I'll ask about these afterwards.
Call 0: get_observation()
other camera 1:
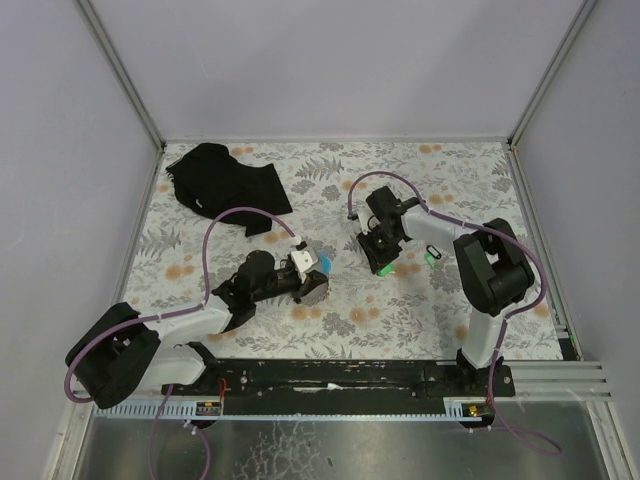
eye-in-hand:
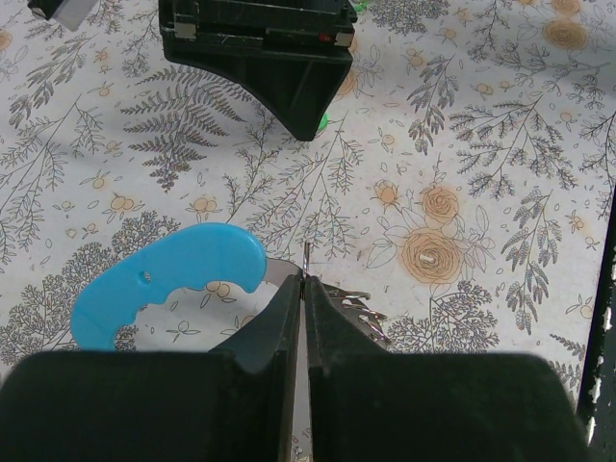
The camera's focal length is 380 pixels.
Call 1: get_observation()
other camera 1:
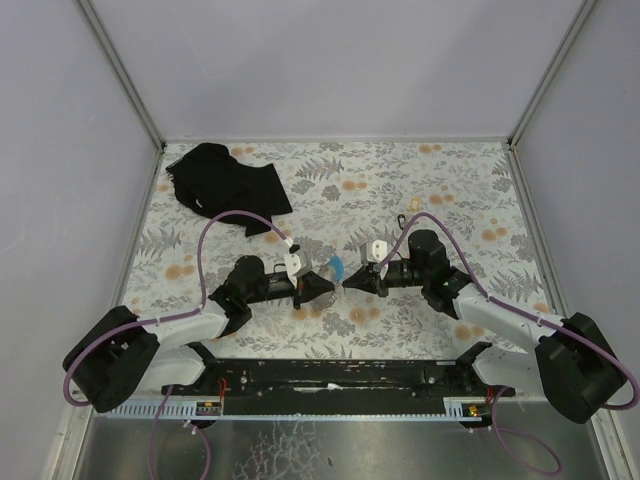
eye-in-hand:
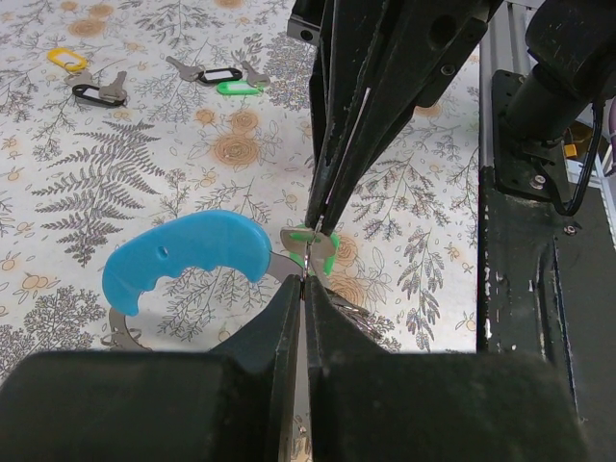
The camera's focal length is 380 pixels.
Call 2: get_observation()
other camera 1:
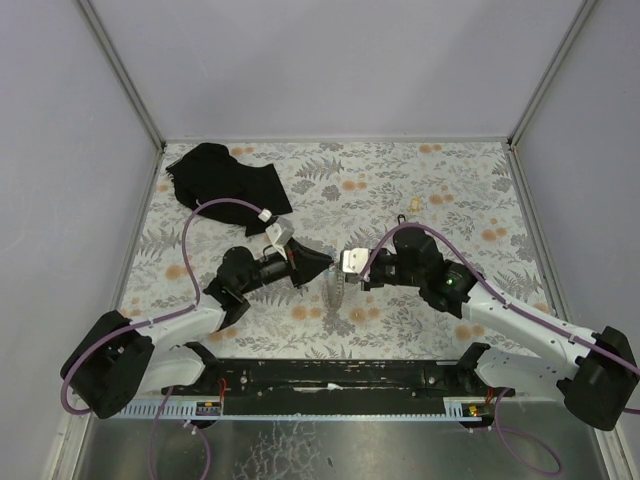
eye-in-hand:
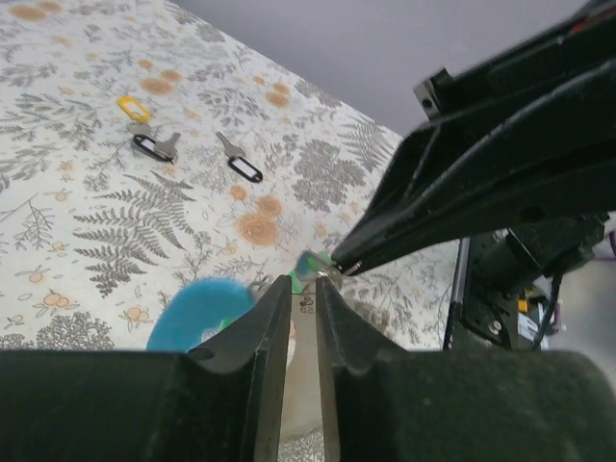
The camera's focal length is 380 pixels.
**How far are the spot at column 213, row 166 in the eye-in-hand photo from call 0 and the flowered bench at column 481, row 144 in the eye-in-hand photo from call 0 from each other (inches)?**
8.1

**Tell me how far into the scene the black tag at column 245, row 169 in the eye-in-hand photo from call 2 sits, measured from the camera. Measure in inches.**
17.9

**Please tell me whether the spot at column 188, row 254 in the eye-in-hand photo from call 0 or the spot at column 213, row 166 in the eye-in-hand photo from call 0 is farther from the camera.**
spot at column 213, row 166 in the eye-in-hand photo from call 0

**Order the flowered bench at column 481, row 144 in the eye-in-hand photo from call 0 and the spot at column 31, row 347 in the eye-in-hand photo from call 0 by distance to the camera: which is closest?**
spot at column 31, row 347 in the eye-in-hand photo from call 0

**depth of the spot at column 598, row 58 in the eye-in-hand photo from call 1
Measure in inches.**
11.4

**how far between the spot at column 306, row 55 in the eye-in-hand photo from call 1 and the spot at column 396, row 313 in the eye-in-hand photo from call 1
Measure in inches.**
13.0

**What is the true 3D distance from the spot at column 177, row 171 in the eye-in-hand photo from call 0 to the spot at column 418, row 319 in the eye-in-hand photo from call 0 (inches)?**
7.8

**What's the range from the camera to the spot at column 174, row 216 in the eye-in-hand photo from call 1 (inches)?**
12.1

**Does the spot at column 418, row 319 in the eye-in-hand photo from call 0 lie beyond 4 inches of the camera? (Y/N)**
Y

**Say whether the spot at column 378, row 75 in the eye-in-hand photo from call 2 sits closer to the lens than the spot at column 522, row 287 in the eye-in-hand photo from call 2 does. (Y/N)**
N

